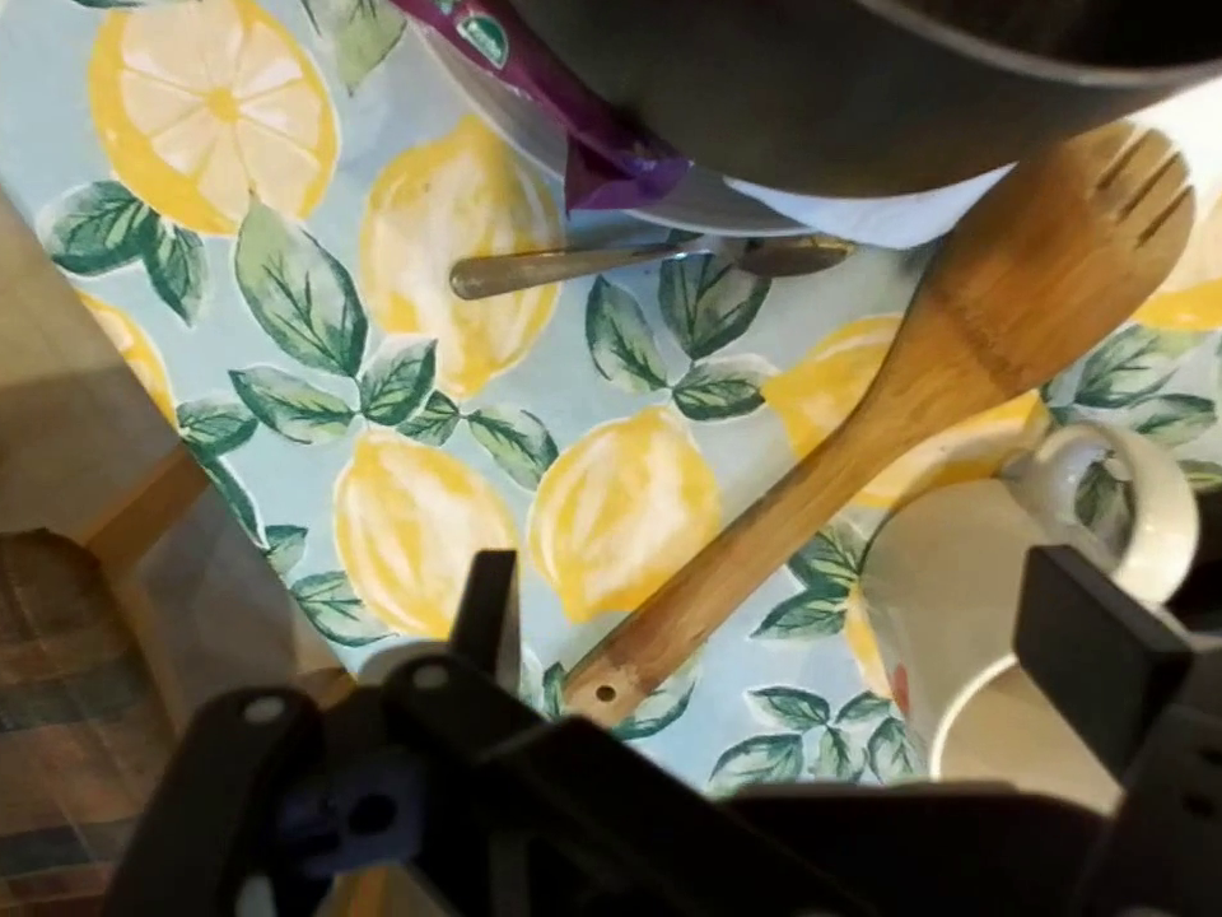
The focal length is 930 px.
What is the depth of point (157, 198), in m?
0.305
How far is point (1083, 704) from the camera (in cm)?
13.9
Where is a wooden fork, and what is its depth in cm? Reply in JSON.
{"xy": [858, 434], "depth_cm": 30.4}
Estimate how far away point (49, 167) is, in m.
0.302
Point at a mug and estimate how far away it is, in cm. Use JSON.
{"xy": [941, 581], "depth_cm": 27.8}
